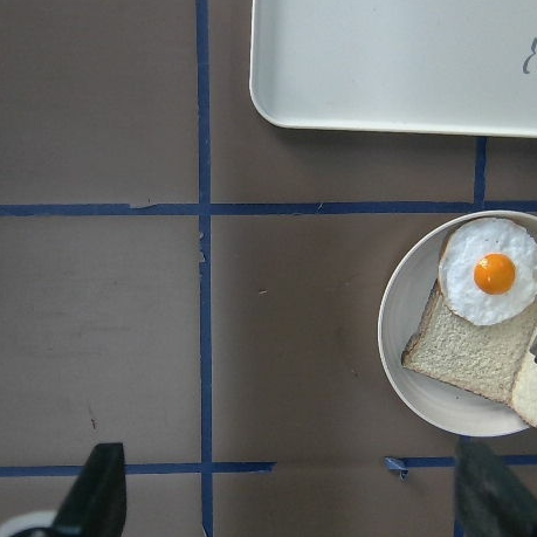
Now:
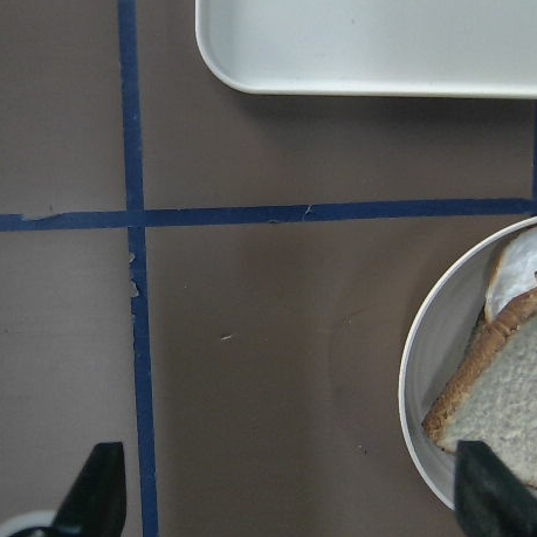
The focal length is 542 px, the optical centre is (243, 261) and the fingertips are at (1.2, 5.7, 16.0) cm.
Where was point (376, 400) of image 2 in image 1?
[364, 338]
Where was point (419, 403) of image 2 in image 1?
[392, 339]
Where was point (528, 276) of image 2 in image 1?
[466, 254]
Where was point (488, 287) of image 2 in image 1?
[440, 260]
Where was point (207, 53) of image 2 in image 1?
[256, 100]
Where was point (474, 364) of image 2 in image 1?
[431, 313]
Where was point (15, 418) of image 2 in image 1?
[118, 343]
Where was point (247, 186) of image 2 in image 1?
[279, 189]
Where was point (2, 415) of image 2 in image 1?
[110, 341]
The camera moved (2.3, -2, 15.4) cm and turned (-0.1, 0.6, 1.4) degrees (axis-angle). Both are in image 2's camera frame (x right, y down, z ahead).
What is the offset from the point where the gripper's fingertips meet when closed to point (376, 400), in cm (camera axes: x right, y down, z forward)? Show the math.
Same point in image 1: (364, 338)
Lens distortion: small
Corrected for the turn = (364, 338) rotated by (0.1, -0.6, -1.4) degrees = (360, 334)
Parallax in y = 334 − 400 = -66 px
Pixels from centre = 334 − 261 = 73 px
Depth = (focal length × move down − pixels from centre × move ahead) / parallax = (542 × (-2) − 73 × 15.4) / (-66) = (-1084 − 1124.2) / (-66) = -2208.2 / (-66) = 33.5 cm
Right of the camera = (x − centre x) × depth / focal length = (376 − 243) × 33.5 / 542 = 8.2 cm
Down from the camera = (y − centre y) × depth / focal length = (400 − 261) × 33.5 / 542 = 8.6 cm
Offset = (right, down, depth) − fingertips = (8.2, 8.6, 33.5) − (1.2, 5.7, 16.0) = (7.0, 2.9, 17.5) cm
Between the fingers? no
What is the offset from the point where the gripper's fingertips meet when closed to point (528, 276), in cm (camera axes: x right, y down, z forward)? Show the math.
Same point in image 1: (466, 254)
Lens distortion: small
Corrected for the turn = (466, 254) rotated by (0.1, -0.6, -1.4) degrees = (459, 248)
Parallax in x = 459 − 528 = -69 px
Pixels from centre = 459 − 243 = 216 px
Depth = (focal length × move right − pixels from centre × move ahead) / parallax = (542 × 2.3 − 216 × 15.4) / (-69) = (1246.6 − 3326.4) / (-69) = -2079.8 / (-69) = 30.1 cm
Right of the camera = (x − centre x) × depth / focal length = (528 − 243) × 30.1 / 542 = 15.8 cm
Down from the camera = (y − centre y) × depth / focal length = (276 − 261) × 30.1 / 542 = 0.8 cm
Offset = (right, down, depth) − fingertips = (15.8, 0.8, 30.1) − (1.2, 5.7, 16.0) = (14.6, -4.9, 14.1) cm
Between the fingers? no
